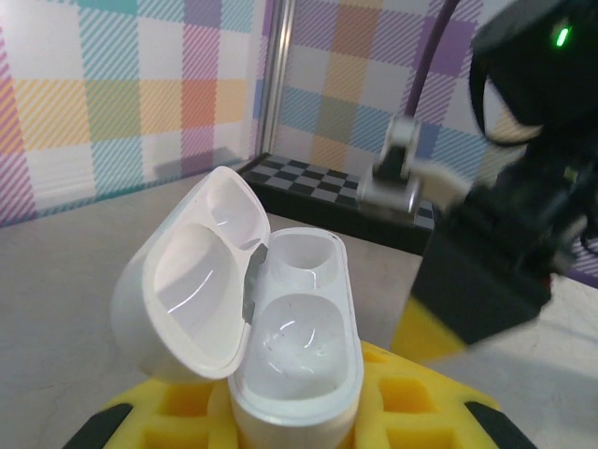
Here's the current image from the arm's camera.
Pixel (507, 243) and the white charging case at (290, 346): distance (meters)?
0.155 metres.
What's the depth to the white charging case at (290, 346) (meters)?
0.062 metres.
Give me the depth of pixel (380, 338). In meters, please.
0.387 metres.
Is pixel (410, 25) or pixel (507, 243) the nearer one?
Pixel (507, 243).
